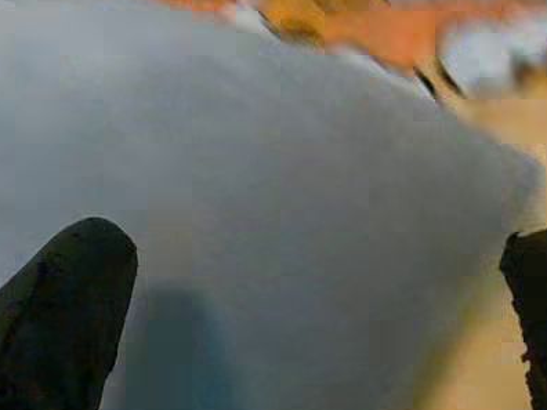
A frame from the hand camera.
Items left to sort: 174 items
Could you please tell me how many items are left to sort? There are 174 items left to sort.
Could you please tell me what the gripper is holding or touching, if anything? The dark fingers are spread apart with a large grey item in view between them, but it isn't clear whether they are touching it.
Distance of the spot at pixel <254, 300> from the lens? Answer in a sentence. It's roughly 5.3 inches from the lens.
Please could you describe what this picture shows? A blurry close-up shows a large, plain grey item between two dark gripper fingers, with a tan surface and some orange and white things behind it.
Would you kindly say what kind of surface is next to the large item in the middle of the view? A tan surface is next to the large grey item, on its right side.
